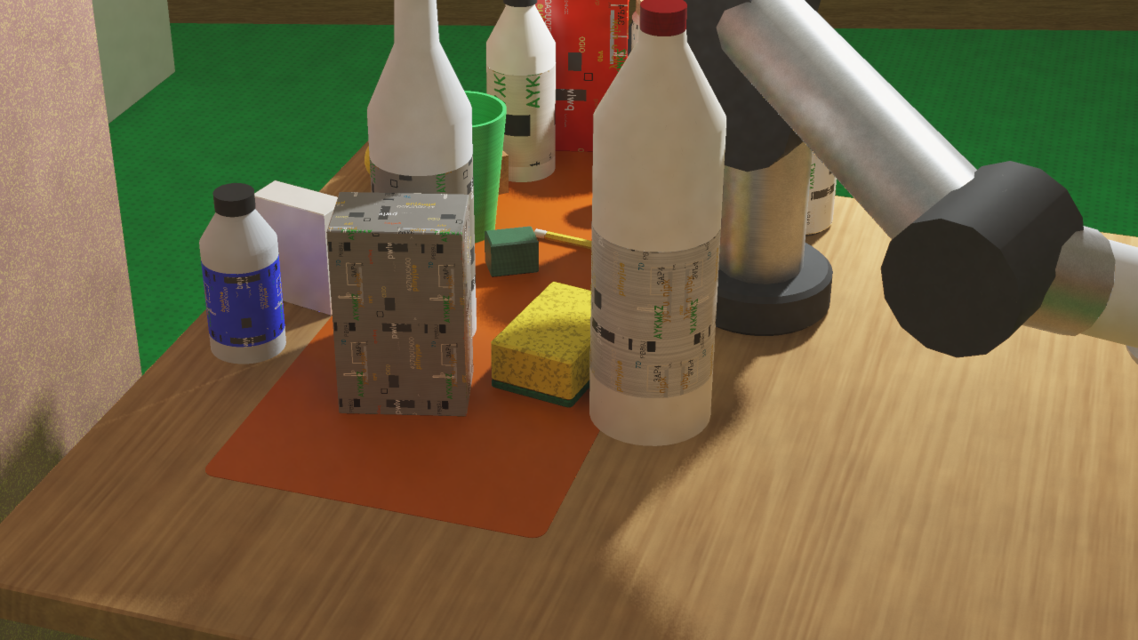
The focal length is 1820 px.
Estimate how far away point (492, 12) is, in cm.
431.9
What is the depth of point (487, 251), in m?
1.492
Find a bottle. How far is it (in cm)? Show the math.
Pixel: (655, 238)
Edges: (592, 222), (720, 223)
Size in pixels = sqrt((720 - 592)^2 + (223 - 222)^2) = 128 px
Physical size: about 8.6 cm
Distance from the camera = focal length * physical size / size in pixels = 1820 * 8.6 / 128 = 122.3 cm
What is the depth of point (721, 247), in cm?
142.2
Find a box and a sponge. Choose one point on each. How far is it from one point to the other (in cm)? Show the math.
Box: pixel (401, 303), depth: about 126.4 cm
Sponge: pixel (547, 348), depth: about 131.7 cm
Offset in the image plane: about 10.6 cm
Depth offset = 131.7 - 126.4 = 5.3 cm
Straight-line distance = sqrt(offset in the image plane^2 + depth offset^2) = sqrt(10.6^2 + 5.3^2) = 11.9 cm
